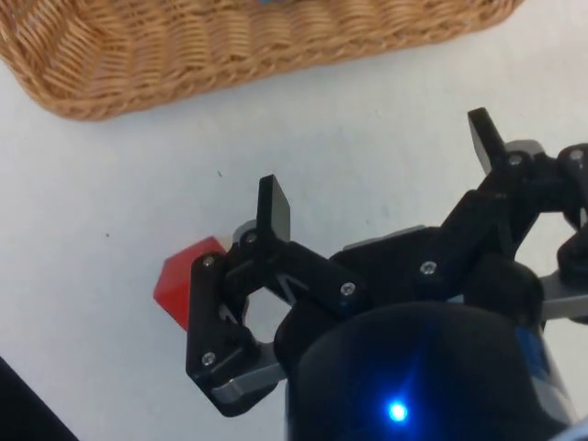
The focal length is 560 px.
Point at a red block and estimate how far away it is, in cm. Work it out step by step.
Position in the image: (172, 289)
Edge pixels: (168, 311), (203, 240)
Size in pixels = √((203 − 168)² + (311 − 240)²) = 79 px
Actual size ≈ 6.4 cm
Depth = focal length × actual size / size in pixels = 560 × 6.4 / 79 = 45.4 cm
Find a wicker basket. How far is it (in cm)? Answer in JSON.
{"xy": [90, 59], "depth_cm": 35.4}
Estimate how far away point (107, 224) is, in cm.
45.8
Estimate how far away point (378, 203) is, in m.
0.439
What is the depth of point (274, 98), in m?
0.392
